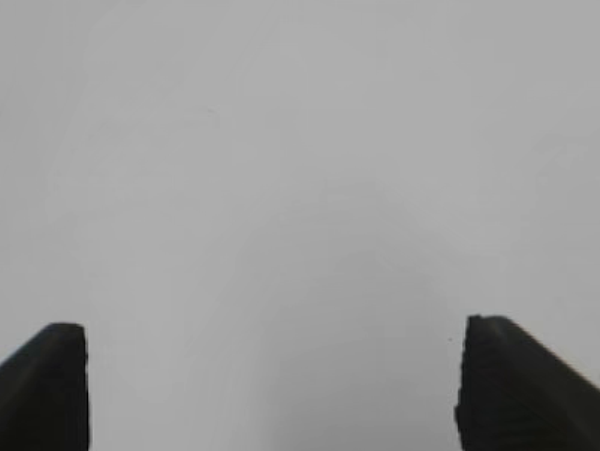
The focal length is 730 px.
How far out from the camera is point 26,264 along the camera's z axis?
40.6 cm

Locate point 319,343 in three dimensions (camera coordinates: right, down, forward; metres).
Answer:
(0.010, 0.059, 0.365)

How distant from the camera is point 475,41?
1.571 ft

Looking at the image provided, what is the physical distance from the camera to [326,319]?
0.372m

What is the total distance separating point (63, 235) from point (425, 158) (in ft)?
0.696

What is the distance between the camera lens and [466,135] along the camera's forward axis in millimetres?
434

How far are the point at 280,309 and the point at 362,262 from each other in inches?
1.99

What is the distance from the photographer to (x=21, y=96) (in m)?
0.481

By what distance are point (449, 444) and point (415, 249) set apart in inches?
4.09

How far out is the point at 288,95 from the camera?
18.30 inches

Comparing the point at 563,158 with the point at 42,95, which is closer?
the point at 563,158

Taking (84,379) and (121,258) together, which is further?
(121,258)

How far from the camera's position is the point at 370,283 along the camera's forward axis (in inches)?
15.03

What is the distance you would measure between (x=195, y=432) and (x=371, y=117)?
8.44 inches

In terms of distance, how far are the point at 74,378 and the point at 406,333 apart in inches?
10.60

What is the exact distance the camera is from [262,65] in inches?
18.97

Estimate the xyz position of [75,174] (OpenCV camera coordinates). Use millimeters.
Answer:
(-135, -31, 440)

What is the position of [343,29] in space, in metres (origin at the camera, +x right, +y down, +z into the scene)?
(0.029, -0.132, 0.496)

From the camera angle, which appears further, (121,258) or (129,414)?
(121,258)

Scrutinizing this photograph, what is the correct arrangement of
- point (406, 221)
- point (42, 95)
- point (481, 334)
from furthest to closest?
point (42, 95)
point (406, 221)
point (481, 334)

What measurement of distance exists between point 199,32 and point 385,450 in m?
0.310

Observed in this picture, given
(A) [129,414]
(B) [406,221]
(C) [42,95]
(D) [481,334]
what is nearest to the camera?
(D) [481,334]

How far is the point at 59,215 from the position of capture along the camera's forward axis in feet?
1.389
